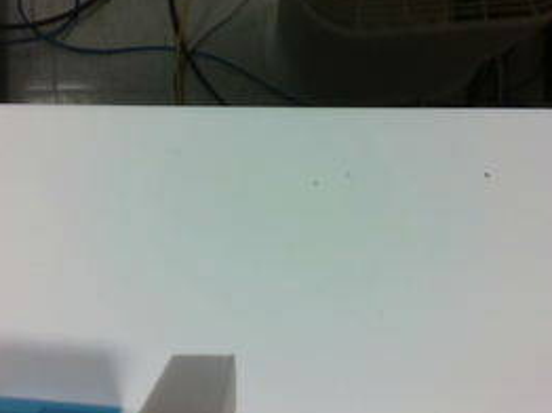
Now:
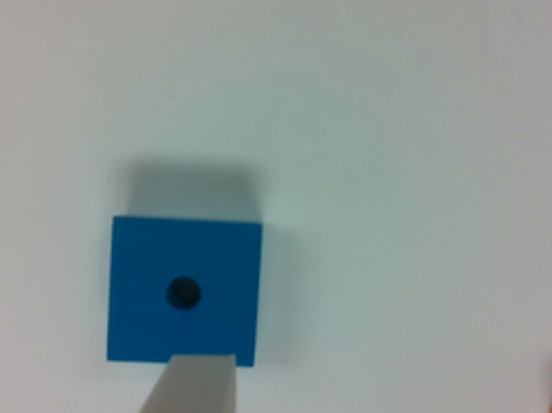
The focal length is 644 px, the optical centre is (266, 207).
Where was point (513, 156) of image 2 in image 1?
[377, 352]
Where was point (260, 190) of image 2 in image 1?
[118, 378]
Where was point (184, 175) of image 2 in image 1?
[41, 361]
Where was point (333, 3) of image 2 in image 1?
[202, 190]
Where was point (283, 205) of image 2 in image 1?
[141, 395]
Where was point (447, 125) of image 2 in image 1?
[312, 317]
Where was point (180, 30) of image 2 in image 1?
[44, 212]
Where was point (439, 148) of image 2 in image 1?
[303, 341]
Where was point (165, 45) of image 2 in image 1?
[28, 226]
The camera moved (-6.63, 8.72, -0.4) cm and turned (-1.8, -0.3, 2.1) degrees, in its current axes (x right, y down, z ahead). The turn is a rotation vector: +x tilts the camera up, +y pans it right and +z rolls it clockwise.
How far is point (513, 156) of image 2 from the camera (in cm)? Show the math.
Same point in image 1: (377, 352)
Lens distortion: small
With the camera's turn undone = (377, 352) rotated by (1.8, 0.3, -2.1) degrees = (385, 327)
Disparity in y = 327 - 156 = 171 px
Pixels from centre = 327 - 207 = 120 px
Depth = (focal length · move down - pixels from centre · move ahead) / disparity = (644 · 8.72 - 120 · (-0.4)) / 171 = (5615.68 - (-48)) / 171 = 5663.68 / 171 = 33.1 cm
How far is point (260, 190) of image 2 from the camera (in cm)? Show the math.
Same point in image 1: (118, 378)
Lens distortion: small
With the camera's turn undone = (118, 378) rotated by (1.8, 0.3, -2.1) degrees = (129, 362)
Disparity in y = 362 - 190 = 172 px
Pixels from centre = 362 - 207 = 155 px
Depth = (focal length · move down - pixels from centre · move ahead) / disparity = (644 · 8.72 - 155 · (-0.4)) / 172 = (5615.68 - (-62)) / 172 = 5677.68 / 172 = 33.0 cm
